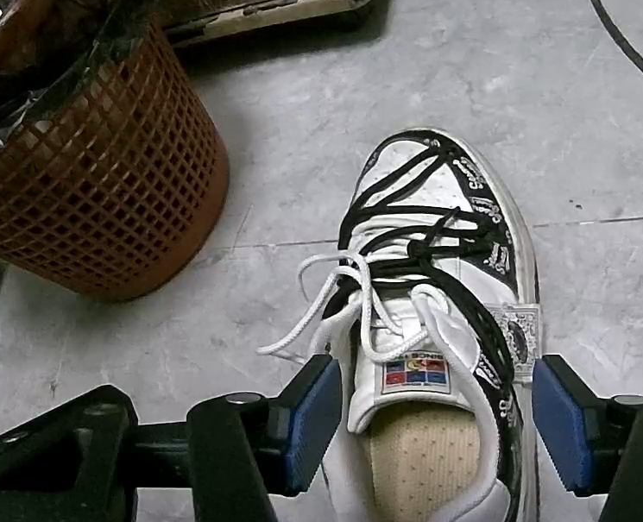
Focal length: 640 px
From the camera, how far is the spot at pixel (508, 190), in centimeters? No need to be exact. 41
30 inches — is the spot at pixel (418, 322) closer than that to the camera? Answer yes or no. yes
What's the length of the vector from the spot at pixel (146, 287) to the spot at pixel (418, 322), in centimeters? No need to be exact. 27
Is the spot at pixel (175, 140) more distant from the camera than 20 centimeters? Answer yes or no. yes
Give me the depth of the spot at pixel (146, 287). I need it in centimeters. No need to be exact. 51
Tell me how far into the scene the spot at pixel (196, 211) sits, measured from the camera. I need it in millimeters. 494
